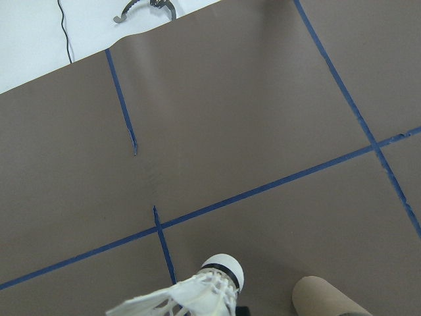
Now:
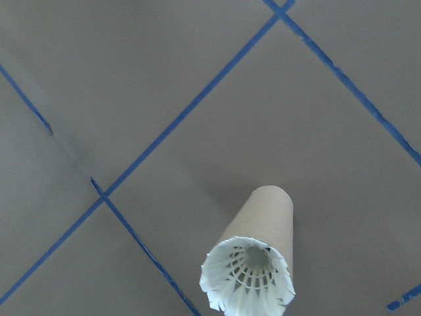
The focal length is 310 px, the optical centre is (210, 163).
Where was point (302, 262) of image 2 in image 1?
out of view
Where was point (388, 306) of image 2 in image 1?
out of view
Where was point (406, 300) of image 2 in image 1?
out of view
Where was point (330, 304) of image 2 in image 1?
out of view
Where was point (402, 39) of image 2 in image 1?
out of view
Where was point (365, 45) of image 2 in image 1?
out of view
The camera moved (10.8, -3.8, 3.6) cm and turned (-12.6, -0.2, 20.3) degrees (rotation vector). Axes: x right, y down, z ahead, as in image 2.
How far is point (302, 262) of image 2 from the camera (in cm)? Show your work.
In image 1: out of view, so can't triangulate
Depth by eye: about 42.7 cm
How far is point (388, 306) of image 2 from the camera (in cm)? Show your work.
In image 1: out of view, so can't triangulate
Depth by eye: about 40.2 cm
